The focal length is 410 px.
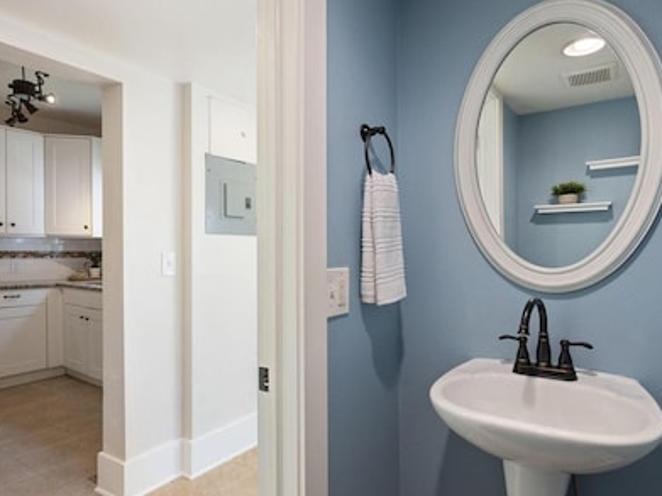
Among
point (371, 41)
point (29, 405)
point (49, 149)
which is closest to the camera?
point (371, 41)

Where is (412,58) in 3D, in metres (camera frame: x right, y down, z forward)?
(0.30, -0.67, 1.51)

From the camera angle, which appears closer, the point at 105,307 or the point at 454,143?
the point at 454,143

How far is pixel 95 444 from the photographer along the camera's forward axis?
2756 mm

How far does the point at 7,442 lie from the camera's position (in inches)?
108

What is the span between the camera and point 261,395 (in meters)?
1.05

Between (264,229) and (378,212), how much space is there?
0.37m

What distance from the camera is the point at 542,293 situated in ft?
4.03

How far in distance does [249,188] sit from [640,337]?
2306 millimetres

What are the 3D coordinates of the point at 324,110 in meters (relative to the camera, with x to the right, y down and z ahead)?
(-0.01, -0.36, 1.14)

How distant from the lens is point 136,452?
84.3 inches

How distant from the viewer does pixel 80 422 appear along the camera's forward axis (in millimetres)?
3100

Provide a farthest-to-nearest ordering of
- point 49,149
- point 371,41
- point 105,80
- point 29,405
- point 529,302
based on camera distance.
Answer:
point 49,149
point 29,405
point 105,80
point 371,41
point 529,302

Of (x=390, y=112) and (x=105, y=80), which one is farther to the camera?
(x=105, y=80)

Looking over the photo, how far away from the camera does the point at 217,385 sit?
2511 millimetres

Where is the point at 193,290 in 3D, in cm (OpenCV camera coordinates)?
(-78, 26, 241)

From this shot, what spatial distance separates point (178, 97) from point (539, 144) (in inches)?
79.3

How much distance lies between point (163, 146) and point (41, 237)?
290cm

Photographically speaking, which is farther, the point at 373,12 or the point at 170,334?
the point at 170,334

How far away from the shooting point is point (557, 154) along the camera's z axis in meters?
1.27

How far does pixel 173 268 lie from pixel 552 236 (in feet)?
6.51

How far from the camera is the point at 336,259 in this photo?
46.4 inches

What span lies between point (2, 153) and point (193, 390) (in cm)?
298
